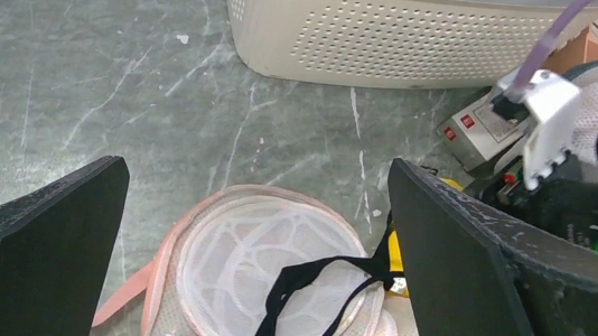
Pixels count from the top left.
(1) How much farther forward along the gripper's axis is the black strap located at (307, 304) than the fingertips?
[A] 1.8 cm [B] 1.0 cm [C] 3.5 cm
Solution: [C]
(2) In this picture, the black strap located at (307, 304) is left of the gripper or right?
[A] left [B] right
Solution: [B]
